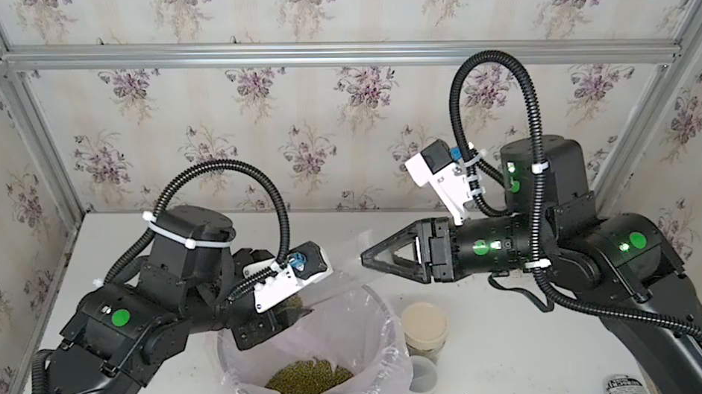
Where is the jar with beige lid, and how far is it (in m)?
(426, 333), 0.856 m
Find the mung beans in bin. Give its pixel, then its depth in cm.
(305, 378), 93.3 cm
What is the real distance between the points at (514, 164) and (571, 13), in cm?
63.4
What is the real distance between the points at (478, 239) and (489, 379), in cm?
50.9
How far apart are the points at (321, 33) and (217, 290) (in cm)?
64.0
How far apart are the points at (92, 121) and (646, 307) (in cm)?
103.1
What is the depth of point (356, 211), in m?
1.275
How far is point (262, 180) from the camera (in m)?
0.513
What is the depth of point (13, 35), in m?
0.942
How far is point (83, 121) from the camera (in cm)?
108.8
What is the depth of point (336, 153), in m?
1.170
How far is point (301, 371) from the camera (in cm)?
93.7
